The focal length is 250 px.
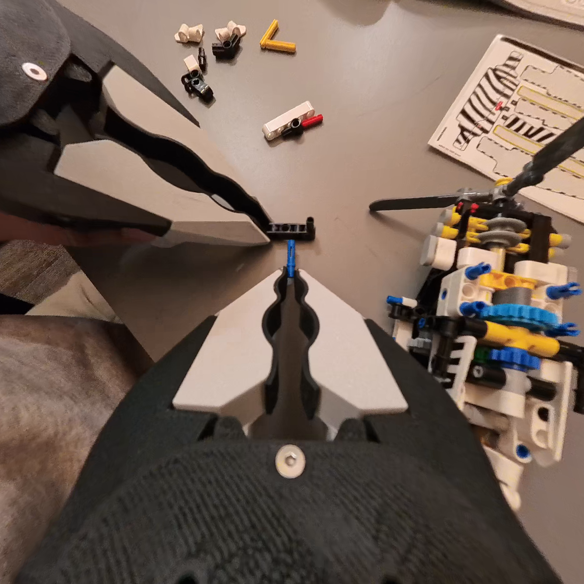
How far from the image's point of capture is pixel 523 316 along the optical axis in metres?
0.087

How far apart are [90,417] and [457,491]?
16.3 centimetres

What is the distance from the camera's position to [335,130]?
176mm

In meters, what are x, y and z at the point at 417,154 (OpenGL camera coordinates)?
(0.087, 0.095, -0.169)

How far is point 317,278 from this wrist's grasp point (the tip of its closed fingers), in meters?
0.019

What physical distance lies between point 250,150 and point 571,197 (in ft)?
0.701

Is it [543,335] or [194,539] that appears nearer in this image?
[194,539]

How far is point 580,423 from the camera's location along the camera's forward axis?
13.7 cm

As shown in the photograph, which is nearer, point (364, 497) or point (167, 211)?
point (364, 497)

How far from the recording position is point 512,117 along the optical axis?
167 mm

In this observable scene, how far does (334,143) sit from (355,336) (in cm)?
15.1

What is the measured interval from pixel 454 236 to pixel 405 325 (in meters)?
0.052

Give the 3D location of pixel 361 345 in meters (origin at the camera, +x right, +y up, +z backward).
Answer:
(0.023, -0.018, -0.082)

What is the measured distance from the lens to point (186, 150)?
123 mm

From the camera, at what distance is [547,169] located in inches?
4.03

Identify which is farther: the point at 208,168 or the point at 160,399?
the point at 208,168

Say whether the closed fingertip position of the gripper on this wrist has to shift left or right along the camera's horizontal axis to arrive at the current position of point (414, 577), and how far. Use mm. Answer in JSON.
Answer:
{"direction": "right", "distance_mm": 18}

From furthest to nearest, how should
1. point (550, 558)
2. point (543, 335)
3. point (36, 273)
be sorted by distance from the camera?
1. point (36, 273)
2. point (550, 558)
3. point (543, 335)

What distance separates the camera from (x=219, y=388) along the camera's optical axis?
0.224ft

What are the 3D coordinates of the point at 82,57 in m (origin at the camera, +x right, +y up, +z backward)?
(-0.086, 0.097, -0.101)

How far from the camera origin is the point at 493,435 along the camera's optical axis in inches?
4.24

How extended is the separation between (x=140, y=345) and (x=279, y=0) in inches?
11.46

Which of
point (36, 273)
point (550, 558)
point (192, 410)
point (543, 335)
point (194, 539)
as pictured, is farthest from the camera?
point (36, 273)

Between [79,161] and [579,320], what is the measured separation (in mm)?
264

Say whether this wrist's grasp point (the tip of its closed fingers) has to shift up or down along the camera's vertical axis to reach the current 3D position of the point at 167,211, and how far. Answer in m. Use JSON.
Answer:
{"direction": "up", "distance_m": 0.022}

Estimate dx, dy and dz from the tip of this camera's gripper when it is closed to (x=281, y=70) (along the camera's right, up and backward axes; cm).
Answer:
(-0.8, 15.5, -3.5)

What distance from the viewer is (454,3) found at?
18.4 cm
